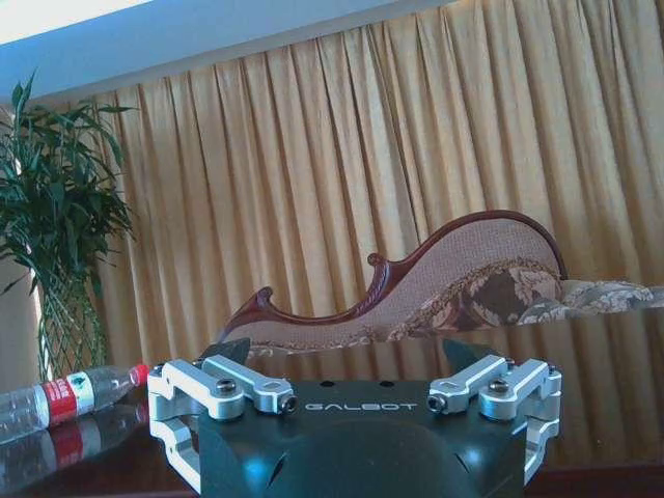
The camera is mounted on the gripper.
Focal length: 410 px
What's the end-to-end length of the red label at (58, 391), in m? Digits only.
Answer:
0.057
